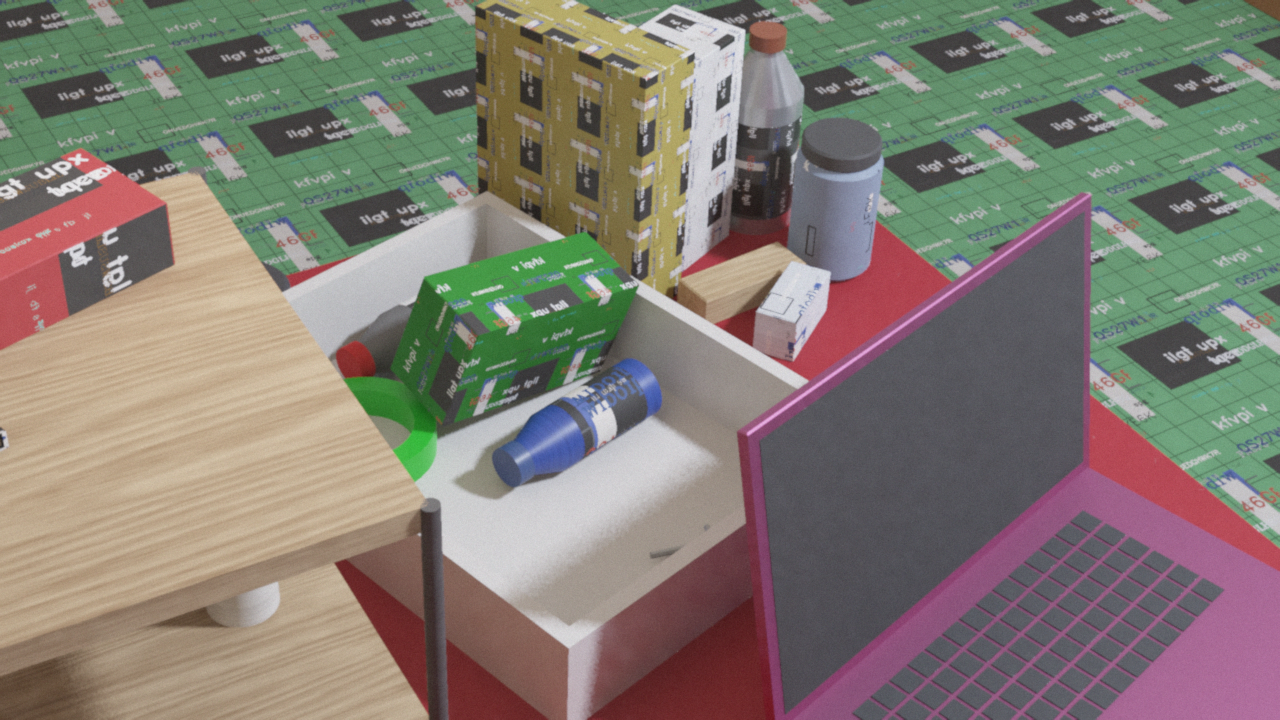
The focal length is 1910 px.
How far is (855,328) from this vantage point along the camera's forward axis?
4.981 ft

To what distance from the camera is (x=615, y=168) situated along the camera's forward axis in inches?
56.66

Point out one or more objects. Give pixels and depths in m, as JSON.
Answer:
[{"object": "laptop", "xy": [987, 528], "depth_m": 1.290}, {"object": "jar", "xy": [836, 196], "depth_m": 1.510}]

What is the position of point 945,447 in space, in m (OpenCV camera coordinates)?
(0.195, 0.056, 1.220)

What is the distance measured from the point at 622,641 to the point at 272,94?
8.661ft

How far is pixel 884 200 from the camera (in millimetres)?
3419

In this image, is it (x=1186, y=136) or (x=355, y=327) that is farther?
(x=1186, y=136)

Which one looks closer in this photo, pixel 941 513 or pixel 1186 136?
pixel 941 513

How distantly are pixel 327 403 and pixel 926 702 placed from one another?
0.468m

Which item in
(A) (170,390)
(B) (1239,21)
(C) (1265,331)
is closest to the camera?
(A) (170,390)

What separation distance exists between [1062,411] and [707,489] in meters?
0.253

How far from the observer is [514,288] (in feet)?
4.421

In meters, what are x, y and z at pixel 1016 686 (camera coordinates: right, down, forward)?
(0.237, 0.205, 1.203)

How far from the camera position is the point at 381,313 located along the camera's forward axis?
143.6 cm

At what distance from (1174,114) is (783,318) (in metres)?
2.466

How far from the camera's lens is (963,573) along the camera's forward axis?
1284 millimetres

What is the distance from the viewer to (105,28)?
381.1cm

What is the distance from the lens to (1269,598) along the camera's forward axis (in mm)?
1276
